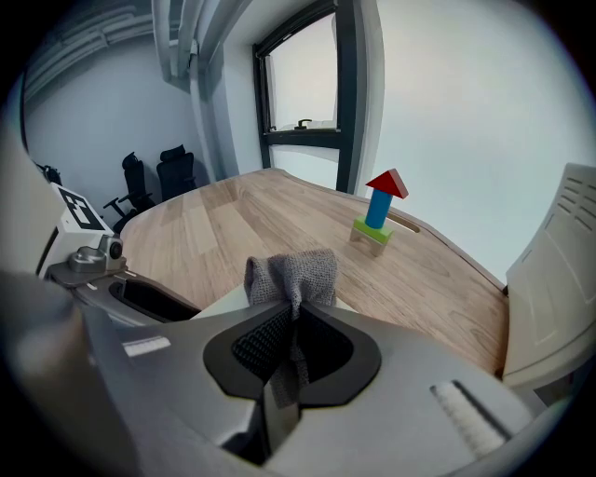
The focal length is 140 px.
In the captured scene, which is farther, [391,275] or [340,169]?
[340,169]

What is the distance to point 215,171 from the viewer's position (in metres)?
1.59

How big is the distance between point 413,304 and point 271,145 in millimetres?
1409

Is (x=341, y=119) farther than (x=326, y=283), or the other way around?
(x=341, y=119)

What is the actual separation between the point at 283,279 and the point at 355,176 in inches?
29.02

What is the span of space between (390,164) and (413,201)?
0.20 meters

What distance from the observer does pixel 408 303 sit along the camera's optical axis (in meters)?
0.15

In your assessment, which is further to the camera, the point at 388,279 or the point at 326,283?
the point at 388,279

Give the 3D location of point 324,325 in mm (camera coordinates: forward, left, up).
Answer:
(75, -16, -55)

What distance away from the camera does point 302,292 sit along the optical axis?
0.10 metres

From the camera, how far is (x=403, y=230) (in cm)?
27.1

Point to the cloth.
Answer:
(292, 275)

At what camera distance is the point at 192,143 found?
4.274 feet

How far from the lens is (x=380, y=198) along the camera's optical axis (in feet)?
0.59

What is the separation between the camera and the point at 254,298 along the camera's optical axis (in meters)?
0.11

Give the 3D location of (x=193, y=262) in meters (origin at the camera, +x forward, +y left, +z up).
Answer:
(0.223, 0.195, -0.051)

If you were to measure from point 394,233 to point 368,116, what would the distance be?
61.8cm

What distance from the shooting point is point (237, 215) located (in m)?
0.34
